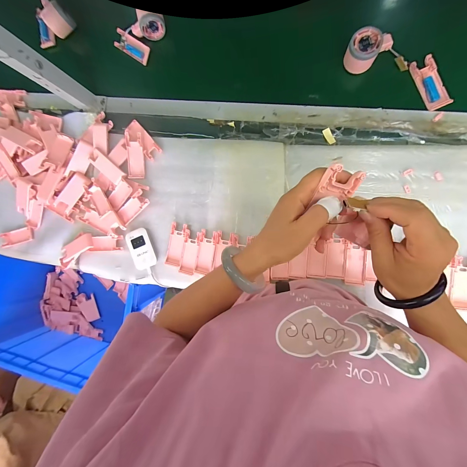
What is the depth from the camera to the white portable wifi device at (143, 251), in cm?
56.2
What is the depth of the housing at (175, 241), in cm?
54.8
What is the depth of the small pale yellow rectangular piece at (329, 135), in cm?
49.1
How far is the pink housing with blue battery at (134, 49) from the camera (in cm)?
56.5
